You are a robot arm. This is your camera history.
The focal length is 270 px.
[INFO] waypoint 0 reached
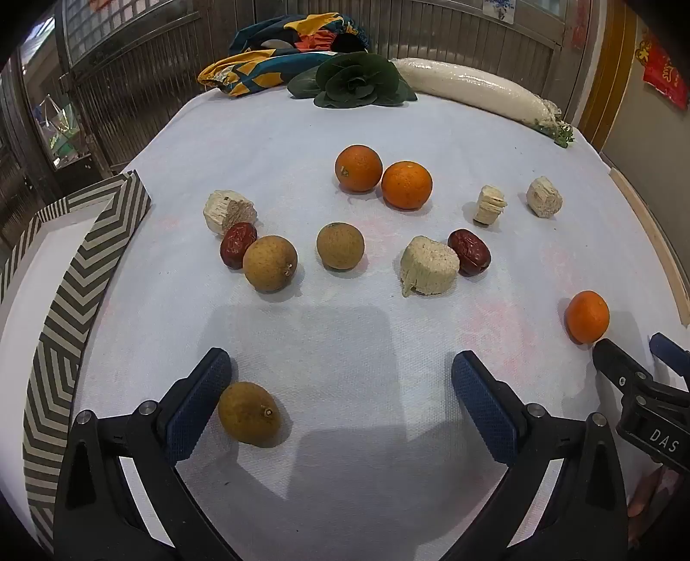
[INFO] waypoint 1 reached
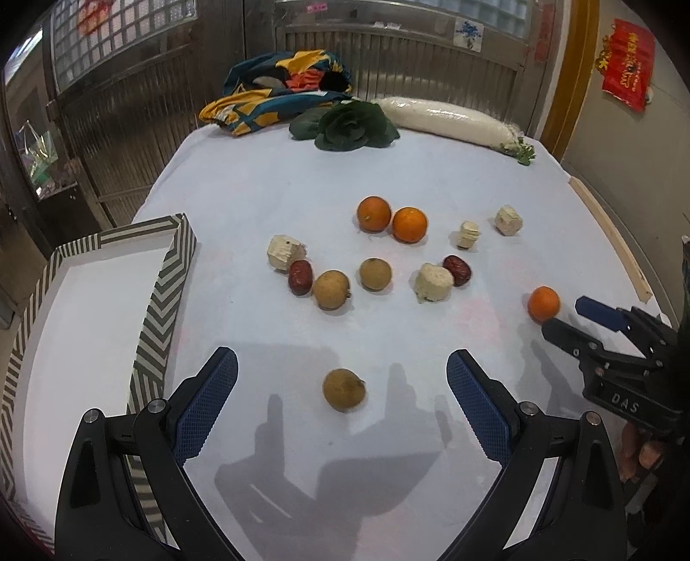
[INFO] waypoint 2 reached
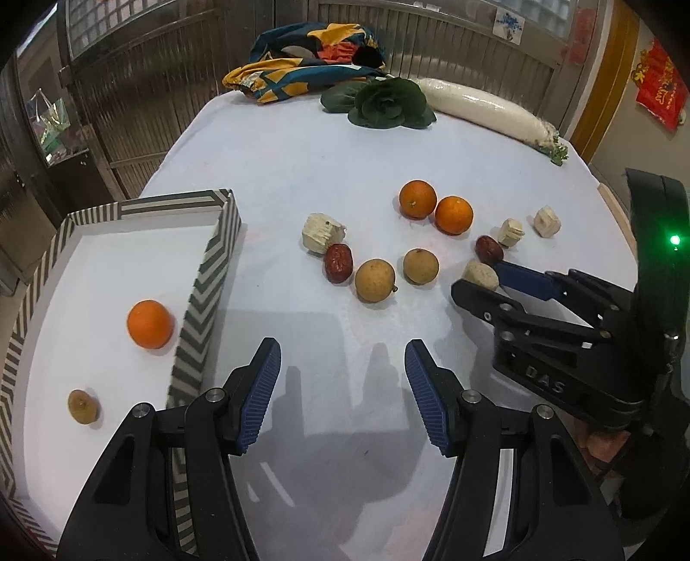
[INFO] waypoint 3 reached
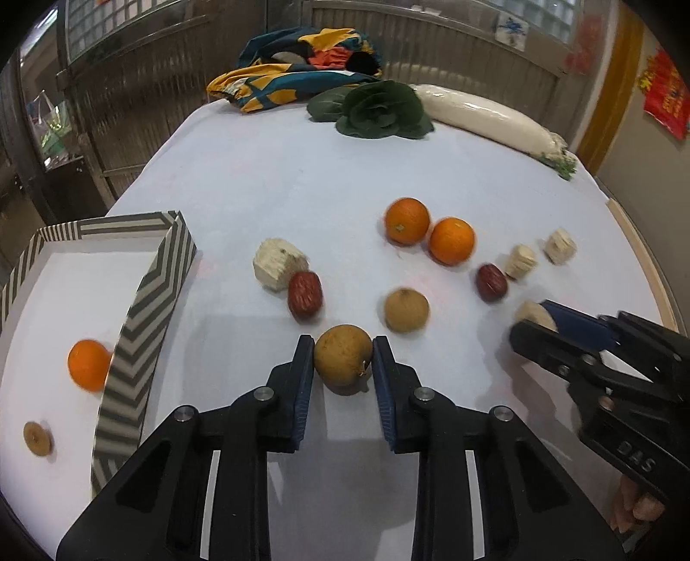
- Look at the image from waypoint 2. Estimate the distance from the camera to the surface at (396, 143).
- 11.6 inches
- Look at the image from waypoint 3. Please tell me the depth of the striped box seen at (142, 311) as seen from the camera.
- 4.2 inches
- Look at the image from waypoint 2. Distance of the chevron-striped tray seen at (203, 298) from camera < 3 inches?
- no
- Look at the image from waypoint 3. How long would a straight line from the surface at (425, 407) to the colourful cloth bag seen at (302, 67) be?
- 18.7 inches
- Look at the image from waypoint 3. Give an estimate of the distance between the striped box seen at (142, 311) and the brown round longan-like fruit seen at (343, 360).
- 4.1 inches
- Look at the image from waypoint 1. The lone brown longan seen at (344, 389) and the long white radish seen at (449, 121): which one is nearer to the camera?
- the lone brown longan
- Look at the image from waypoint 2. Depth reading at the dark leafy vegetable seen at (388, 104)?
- 12.9 inches
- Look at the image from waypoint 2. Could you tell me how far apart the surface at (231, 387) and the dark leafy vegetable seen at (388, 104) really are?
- 15.9 inches
